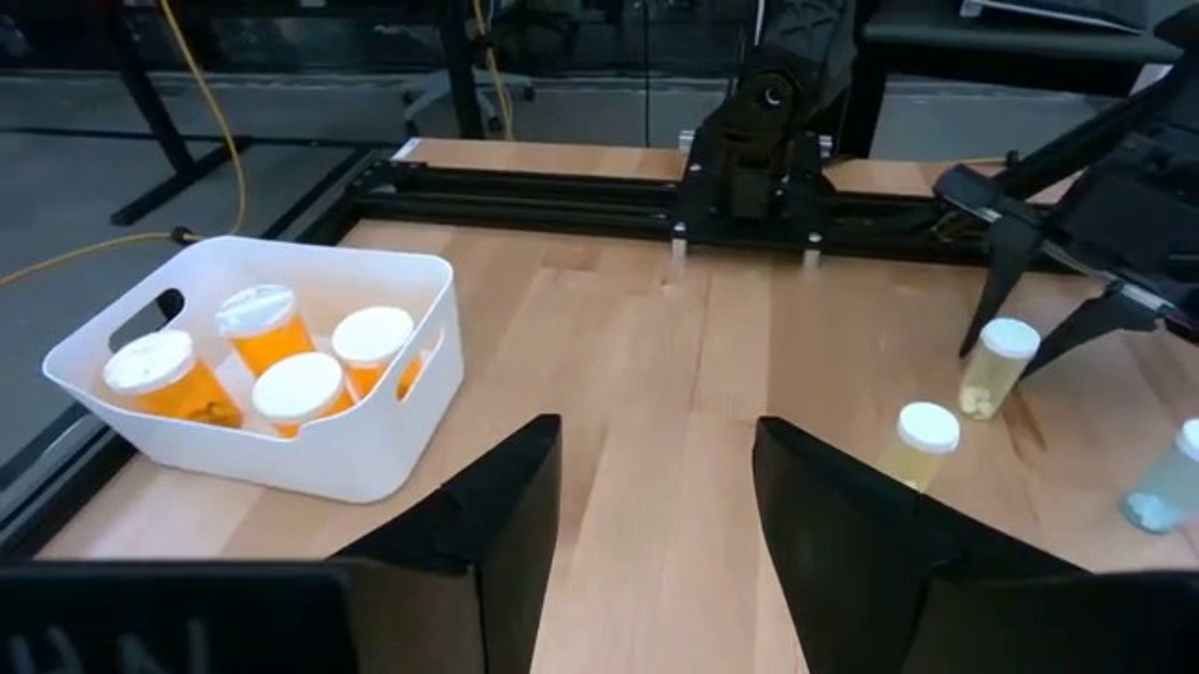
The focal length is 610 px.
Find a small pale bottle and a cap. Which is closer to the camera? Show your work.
Small pale bottle: pixel (1008, 339), depth ≈ 32.8 cm
Cap: pixel (930, 431), depth ≈ 28.4 cm
Depths: 28.4 < 32.8
Closer to the camera: cap
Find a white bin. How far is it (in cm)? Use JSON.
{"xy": [351, 455], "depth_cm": 30.9}
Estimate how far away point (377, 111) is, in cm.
310.8
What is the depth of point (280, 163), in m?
2.717
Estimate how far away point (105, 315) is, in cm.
35.1
